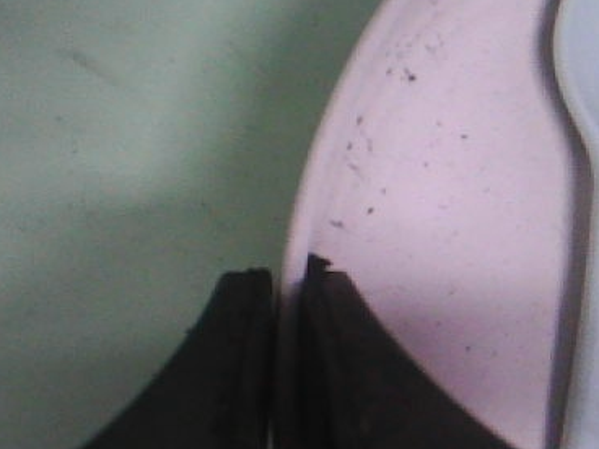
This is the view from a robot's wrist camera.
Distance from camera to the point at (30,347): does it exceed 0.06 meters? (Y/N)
Y
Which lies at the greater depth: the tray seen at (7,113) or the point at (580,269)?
point at (580,269)
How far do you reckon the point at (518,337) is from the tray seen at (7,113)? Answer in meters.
0.110
